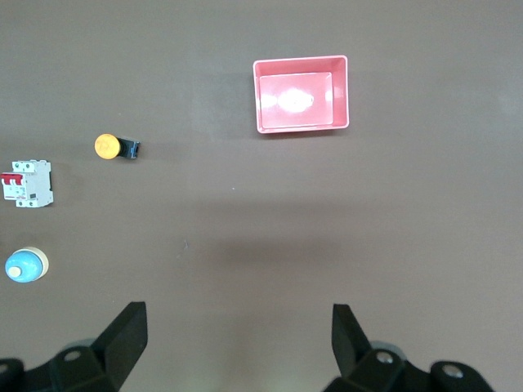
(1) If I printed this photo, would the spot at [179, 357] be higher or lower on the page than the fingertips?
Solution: Lower.
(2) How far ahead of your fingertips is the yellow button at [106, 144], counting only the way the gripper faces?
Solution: 33.7 cm.
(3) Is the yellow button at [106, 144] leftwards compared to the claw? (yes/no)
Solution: Yes.
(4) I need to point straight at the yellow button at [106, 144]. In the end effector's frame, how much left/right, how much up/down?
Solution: 22.8 cm left, then 10.2 cm up.
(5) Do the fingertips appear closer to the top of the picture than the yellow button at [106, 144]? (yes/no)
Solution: No.
